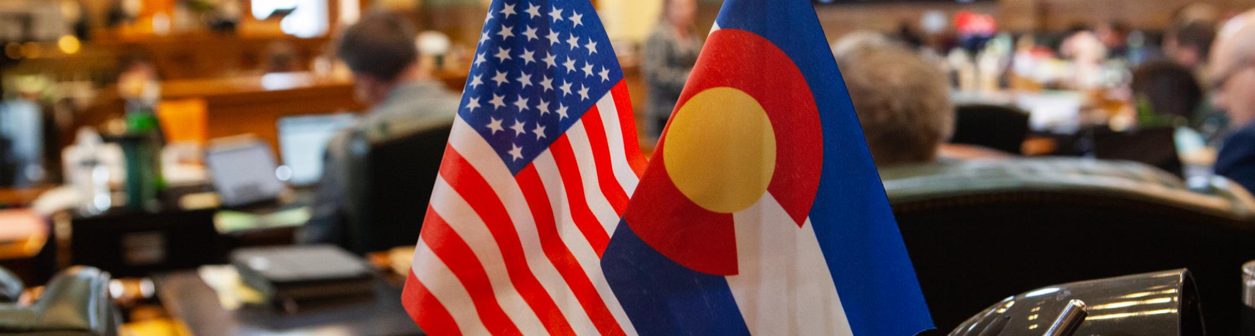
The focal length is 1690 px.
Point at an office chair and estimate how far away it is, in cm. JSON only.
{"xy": [393, 188], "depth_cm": 416.1}
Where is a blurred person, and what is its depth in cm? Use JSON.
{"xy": [387, 112], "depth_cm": 449.0}
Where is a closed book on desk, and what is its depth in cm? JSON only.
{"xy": [304, 273], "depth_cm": 330.7}
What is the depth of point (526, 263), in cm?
244.5
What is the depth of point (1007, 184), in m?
2.865
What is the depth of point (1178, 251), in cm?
287.8
